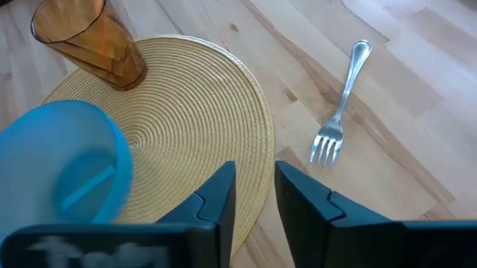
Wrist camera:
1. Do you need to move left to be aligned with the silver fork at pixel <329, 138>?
No.
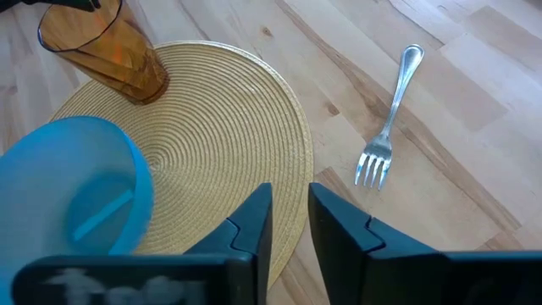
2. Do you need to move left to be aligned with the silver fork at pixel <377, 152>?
No.
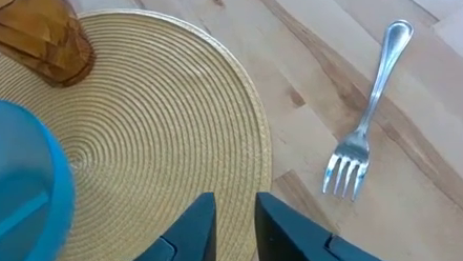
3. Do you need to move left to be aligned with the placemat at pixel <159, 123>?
Yes.
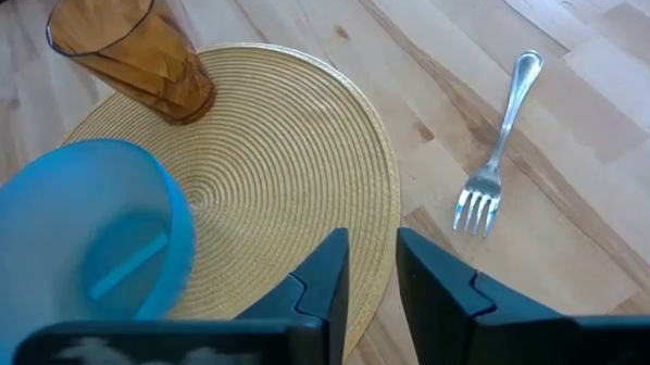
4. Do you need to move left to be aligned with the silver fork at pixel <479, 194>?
No.
